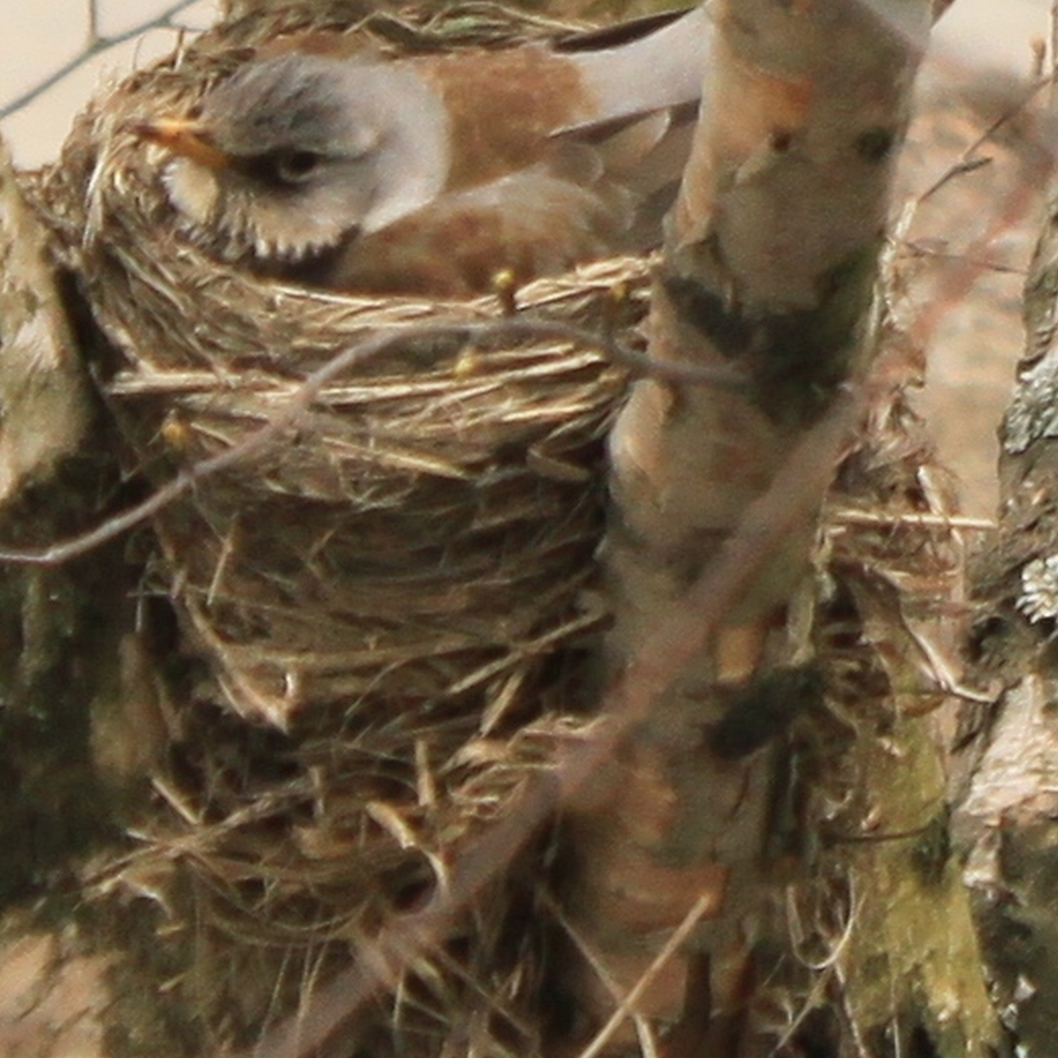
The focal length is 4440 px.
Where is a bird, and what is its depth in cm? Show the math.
Position in the image: (440, 159)
Opposite edges: (165, 188), (690, 127)
Span in the image = sqrt((690 - 165)**2 + (188 - 127)**2) = 529 px
True span ~ 11.5 cm
Distance from the camera = focal length * true span / span in the image = 4440 * 11.5 / 529 = 96.5 cm
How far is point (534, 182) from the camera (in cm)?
95.9
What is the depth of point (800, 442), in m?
0.713
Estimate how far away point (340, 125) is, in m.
0.973
